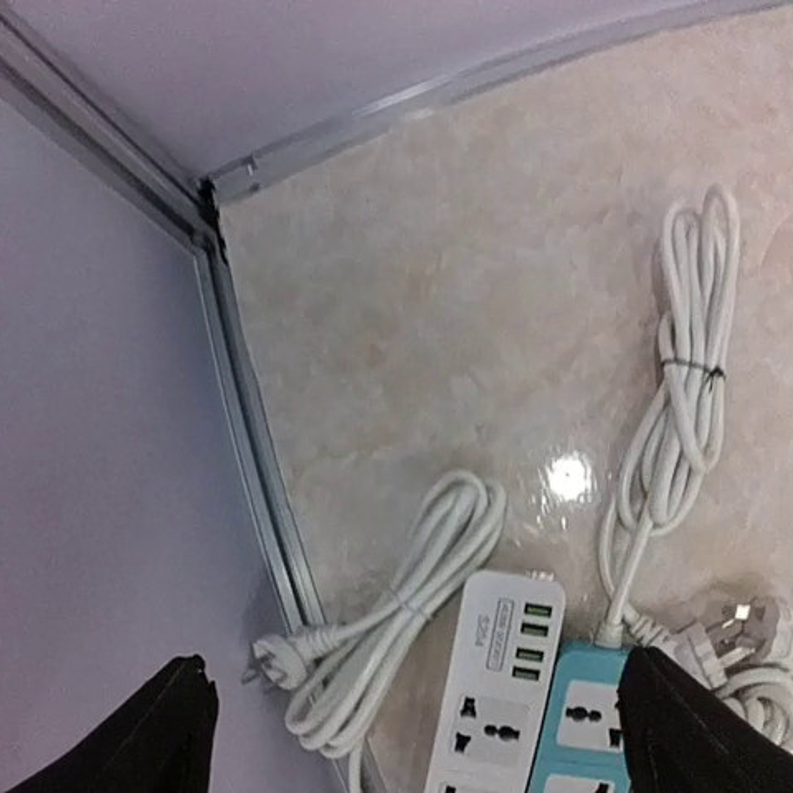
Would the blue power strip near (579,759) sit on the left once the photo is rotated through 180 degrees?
yes
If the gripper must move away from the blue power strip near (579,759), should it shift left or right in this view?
left
